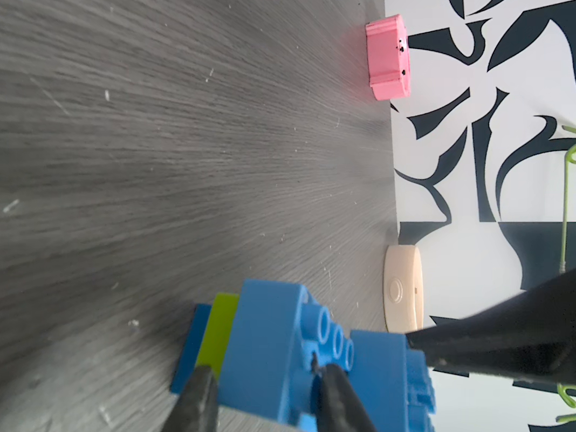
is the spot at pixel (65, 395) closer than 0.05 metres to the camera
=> No
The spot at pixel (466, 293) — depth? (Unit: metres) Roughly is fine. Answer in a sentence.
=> The camera is separated from the spot at pixel (466, 293) by 0.68 metres.
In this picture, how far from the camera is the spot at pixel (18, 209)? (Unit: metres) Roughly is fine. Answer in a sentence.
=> The distance between the camera and the spot at pixel (18, 209) comes out to 0.08 metres.
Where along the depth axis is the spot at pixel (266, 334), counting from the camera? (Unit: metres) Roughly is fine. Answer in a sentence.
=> In camera coordinates, the spot at pixel (266, 334) has a depth of 0.09 metres.
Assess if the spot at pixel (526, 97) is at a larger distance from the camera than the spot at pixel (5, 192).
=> Yes
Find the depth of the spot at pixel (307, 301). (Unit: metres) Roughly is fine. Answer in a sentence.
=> From where the picture was taken, the spot at pixel (307, 301) is about 0.10 metres away.
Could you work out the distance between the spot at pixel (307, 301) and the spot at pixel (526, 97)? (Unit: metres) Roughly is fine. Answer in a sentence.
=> A straight line from the spot at pixel (307, 301) to the spot at pixel (526, 97) would be 0.68 metres long.
